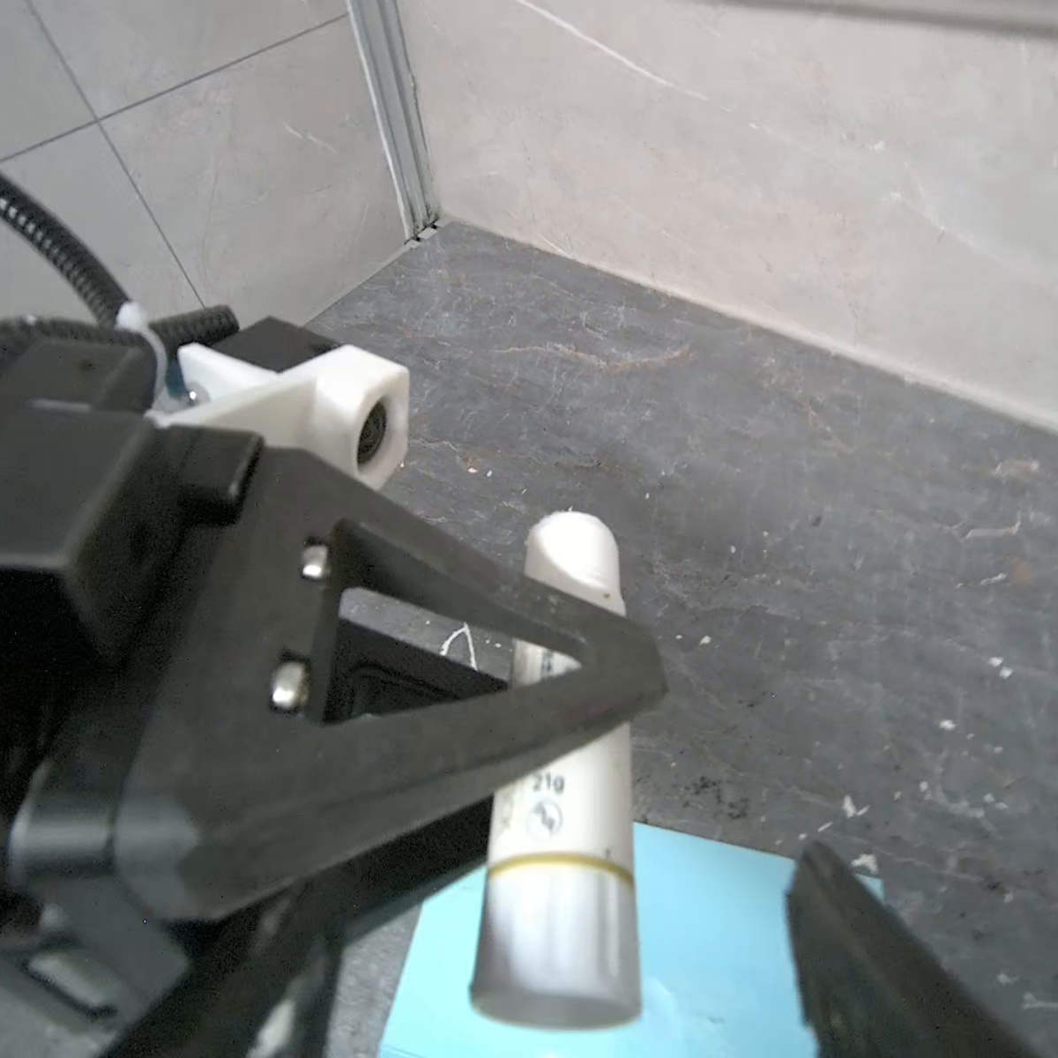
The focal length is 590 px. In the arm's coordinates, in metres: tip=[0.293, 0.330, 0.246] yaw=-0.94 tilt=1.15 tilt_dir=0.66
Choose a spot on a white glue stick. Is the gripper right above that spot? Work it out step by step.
White glue stick: at (566, 825)
Spot straight below the gripper: (563, 868)
Offset right in the image ≈ 0.002 m
Offset up in the image ≈ 0.004 m
Image right, in the arm's axes = (cos(yaw), sin(yaw)) = (cos(-0.94), sin(-0.94)) = (0.590, -0.808)
Image up, in the arm's axes = (-sin(yaw), cos(yaw)) = (0.808, 0.590)
Move = offset right × image right + offset up × image up = 0.002 × (0.590, -0.808) + 0.004 × (0.808, 0.590) = (0.004, 0.001) m
Goal = tip + move = (0.293, 0.330) + (0.004, 0.001) = (0.297, 0.331) m
Length of the move = √(0.004² + 0.001²) = 0.004 m
Lined up (within 0.02 m)? 0.004 < 0.02, so yes
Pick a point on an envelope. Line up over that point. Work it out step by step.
Envelope: at (723, 915)
Spot straight below the gripper: (563, 868)
Offset right in the image ≈ 0.064 m
Offset up in the image ≈ 0.023 m, ignoring height (the point only appears below the landing spot because of the viewpoint)
Image right, in the arm's axes = (cos(yaw), sin(yaw)) = (cos(-0.94), sin(-0.94)) = (0.590, -0.808)
Image up, in the arm's axes = (-sin(yaw), cos(yaw)) = (0.808, 0.590)
Move = offset right × image right + offset up × image up = 0.064 × (0.590, -0.808) + 0.023 × (0.808, 0.590) = (0.056, -0.038) m
Goal = tip + move = (0.293, 0.330) + (0.056, -0.038) = (0.349, 0.292) m
Length of the move = √(0.056² + (-0.038)²) = 0.068 m
Lined up to begin with (within 0.02 m)? 0.068 ≥ 0.02, so no
